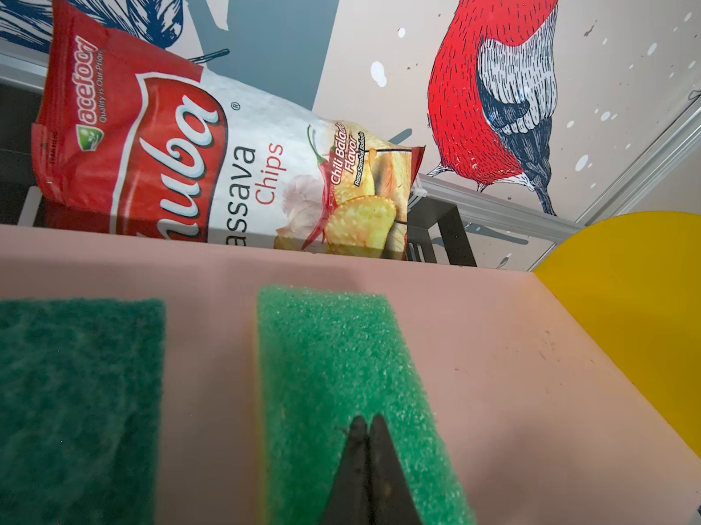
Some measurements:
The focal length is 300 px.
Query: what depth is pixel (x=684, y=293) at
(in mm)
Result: Roughly 232 millimetres.
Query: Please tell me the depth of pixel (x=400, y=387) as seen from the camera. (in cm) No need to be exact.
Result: The depth is 12 centimetres.
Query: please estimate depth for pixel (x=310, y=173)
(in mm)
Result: About 224 millimetres.
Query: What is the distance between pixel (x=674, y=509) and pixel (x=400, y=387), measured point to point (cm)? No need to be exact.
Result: They're about 21 centimetres apart.
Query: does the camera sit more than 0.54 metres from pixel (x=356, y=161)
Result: No.
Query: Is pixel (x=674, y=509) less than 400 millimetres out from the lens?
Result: Yes.
